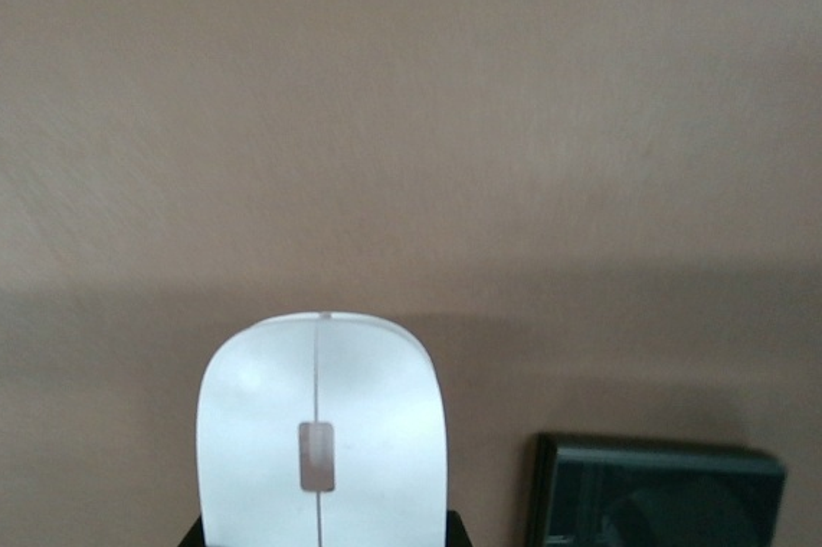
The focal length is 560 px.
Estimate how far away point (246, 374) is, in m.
0.12
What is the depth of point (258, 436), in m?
0.12
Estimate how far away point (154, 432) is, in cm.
18.0
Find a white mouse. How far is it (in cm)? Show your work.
Position in the image: (324, 451)
Endpoints: (200, 498), (445, 498)
Size in the image = 445 - 200 = 245 px
Physical size ≈ 5.6 cm
Distance from the camera = focal length * physical size / size in the image = 560 * 5.6 / 245 = 12.8 cm
